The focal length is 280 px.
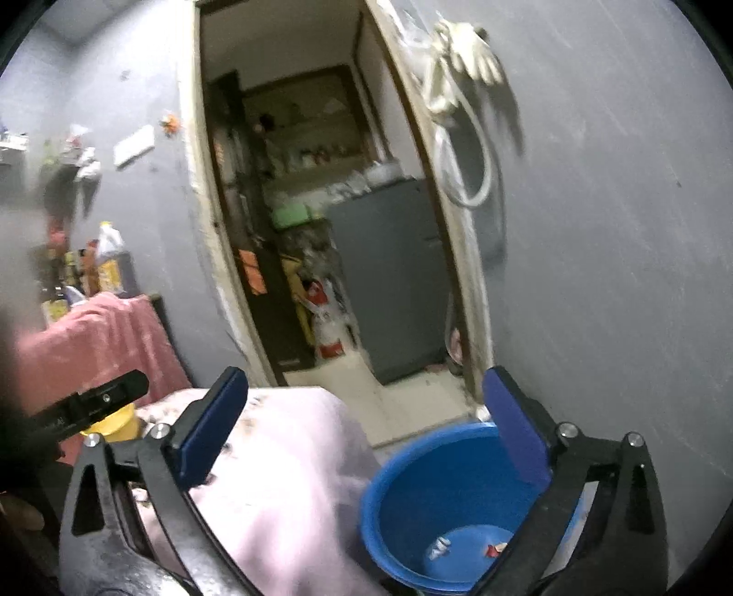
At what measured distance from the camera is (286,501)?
212 mm

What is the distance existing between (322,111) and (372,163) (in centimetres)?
58.8

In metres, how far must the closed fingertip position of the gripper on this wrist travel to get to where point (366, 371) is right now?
1.40

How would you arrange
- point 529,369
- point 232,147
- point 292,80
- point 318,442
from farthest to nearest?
1. point 292,80
2. point 232,147
3. point 529,369
4. point 318,442

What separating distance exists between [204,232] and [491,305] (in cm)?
90.9

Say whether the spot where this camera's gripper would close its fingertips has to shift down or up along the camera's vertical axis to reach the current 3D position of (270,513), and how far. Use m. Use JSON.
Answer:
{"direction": "down", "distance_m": 0.176}

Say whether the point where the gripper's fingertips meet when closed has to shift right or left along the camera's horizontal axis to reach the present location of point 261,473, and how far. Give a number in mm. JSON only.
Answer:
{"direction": "left", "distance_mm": 111}

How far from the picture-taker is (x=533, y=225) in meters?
0.61

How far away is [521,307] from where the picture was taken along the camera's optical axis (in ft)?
2.52

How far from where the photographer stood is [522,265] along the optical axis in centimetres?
71.0

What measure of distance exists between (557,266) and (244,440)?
725 millimetres

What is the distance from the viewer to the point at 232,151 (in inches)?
55.64

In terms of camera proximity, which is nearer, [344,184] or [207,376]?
[207,376]

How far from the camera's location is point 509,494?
33.6cm

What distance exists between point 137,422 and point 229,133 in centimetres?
163.9

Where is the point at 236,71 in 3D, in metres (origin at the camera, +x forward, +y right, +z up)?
(1.306, -0.828, 1.460)

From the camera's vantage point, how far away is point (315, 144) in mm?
1880

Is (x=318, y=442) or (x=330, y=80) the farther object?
(x=330, y=80)

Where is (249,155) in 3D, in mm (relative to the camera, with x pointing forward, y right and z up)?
(1440, -660, 809)

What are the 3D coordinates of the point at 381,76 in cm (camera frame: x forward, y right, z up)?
(131.8, 12.3, 128.3)

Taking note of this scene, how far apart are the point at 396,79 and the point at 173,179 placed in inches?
31.81

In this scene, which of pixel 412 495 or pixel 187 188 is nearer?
pixel 412 495

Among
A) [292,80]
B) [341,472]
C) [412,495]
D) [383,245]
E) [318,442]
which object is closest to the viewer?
[341,472]

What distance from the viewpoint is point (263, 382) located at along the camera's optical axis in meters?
0.81

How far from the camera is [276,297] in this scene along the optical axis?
1583 mm

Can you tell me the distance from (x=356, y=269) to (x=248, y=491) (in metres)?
0.97

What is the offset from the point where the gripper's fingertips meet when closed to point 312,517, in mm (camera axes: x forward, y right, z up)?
(66, -46, -173)
